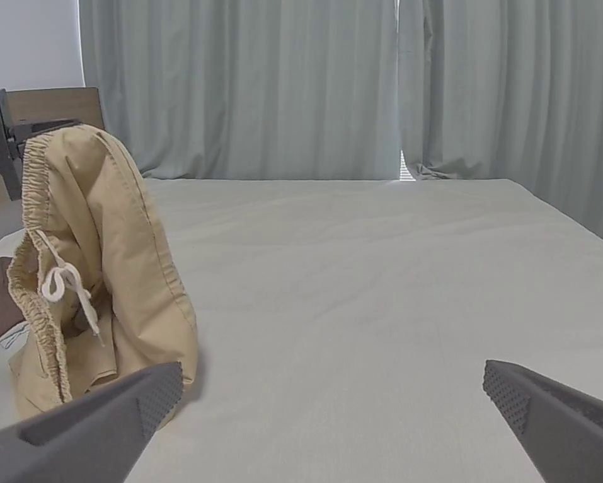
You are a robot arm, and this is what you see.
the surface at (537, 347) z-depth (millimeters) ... 433
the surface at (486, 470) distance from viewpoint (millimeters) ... 285
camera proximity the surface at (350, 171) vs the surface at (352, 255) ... surface at (352, 255)
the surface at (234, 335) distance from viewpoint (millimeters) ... 538
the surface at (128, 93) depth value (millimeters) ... 1386
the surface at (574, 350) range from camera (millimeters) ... 409
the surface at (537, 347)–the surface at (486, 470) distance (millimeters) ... 241
